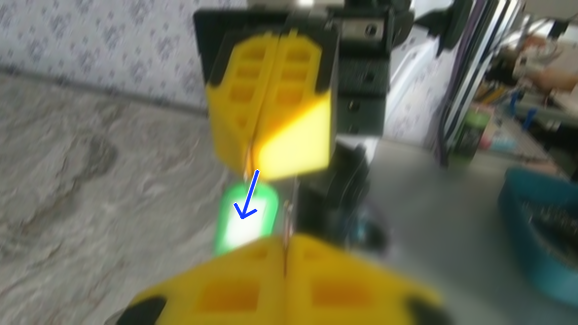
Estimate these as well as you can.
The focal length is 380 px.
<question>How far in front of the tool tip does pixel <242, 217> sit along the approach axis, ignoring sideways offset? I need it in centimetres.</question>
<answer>3.9</answer>
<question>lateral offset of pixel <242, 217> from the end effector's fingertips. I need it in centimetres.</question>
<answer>left: 1.4</answer>
